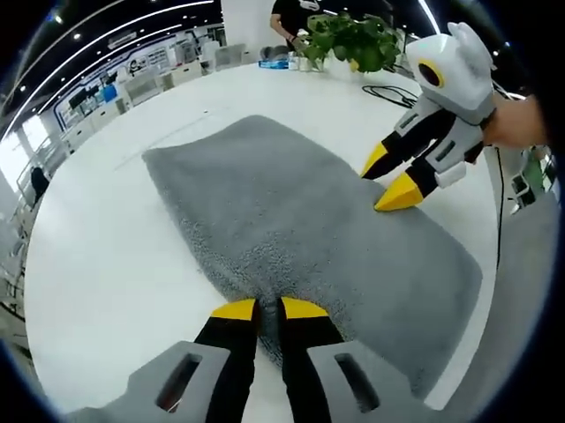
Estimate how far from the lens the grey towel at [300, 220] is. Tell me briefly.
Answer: It's about 15.1 centimetres away.
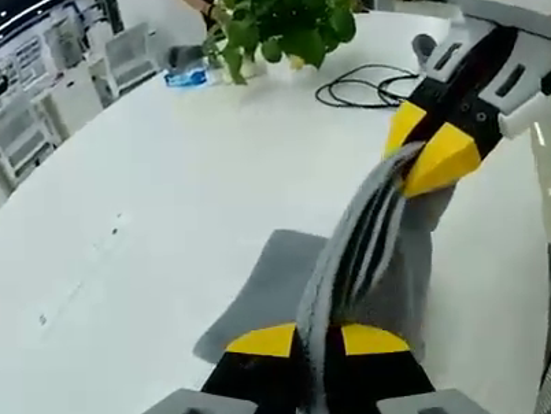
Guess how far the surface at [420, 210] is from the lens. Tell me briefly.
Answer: Around 16.4 centimetres.
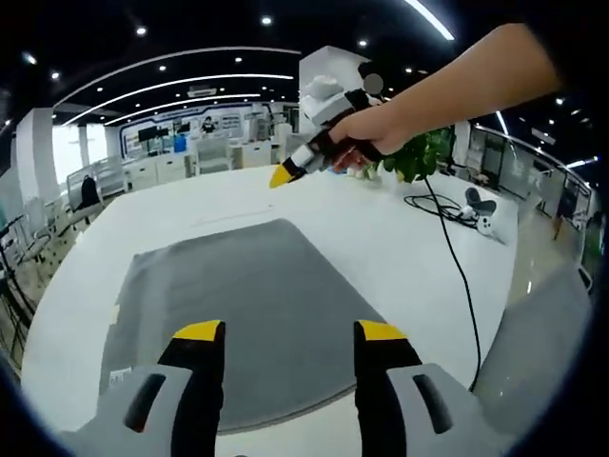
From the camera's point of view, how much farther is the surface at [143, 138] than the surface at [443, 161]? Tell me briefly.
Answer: Close to 225.7 centimetres.
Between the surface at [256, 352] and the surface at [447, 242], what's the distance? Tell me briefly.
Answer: Best guess: 48.3 centimetres.
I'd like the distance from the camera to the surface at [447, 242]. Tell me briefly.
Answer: It's 40.5 centimetres away.
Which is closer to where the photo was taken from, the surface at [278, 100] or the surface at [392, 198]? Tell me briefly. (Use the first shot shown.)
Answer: Going with the surface at [392, 198].
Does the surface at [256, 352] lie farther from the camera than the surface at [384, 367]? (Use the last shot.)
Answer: yes
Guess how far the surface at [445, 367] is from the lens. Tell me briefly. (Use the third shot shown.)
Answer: Close to 15.3 centimetres.
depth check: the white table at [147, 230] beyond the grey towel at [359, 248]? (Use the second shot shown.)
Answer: yes
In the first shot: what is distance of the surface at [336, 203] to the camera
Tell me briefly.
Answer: I'd estimate 16.4 centimetres.
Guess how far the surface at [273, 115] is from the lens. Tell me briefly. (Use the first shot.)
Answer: 30.4 centimetres from the camera.
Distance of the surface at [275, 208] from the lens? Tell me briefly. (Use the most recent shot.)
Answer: Its depth is about 54.6 centimetres.
